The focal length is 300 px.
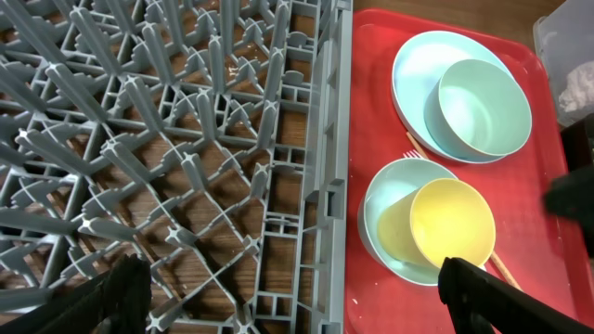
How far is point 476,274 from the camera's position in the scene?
0.079m

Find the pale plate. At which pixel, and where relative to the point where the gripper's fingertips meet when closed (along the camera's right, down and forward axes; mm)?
[418, 69], offset (157, -162, 294)

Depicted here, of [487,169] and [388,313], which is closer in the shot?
[388,313]

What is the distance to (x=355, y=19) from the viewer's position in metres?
0.388

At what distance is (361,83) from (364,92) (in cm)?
1.3

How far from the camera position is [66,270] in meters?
0.234

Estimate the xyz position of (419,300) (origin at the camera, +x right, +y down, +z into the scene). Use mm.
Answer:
(124, 134, 304)

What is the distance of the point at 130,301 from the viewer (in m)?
0.084

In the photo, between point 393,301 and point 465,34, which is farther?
point 465,34

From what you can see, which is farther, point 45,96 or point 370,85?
point 370,85

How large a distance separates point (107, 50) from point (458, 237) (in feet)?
1.168

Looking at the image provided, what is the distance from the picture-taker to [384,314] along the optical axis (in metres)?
0.294

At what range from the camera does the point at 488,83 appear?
37.6 centimetres

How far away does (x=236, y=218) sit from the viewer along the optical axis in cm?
29.0

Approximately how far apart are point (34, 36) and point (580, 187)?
426mm

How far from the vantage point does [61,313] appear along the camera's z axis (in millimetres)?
62

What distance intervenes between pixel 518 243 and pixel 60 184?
0.476 m

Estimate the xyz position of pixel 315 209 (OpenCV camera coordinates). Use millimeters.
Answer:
(17, 41, 298)
